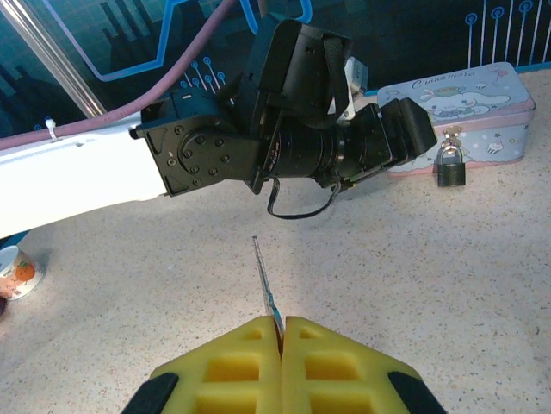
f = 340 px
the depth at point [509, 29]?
Roughly 21.6 inches.
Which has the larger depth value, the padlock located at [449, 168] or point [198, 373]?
The padlock located at [449, 168].
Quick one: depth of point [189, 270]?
Roughly 19.2 inches.
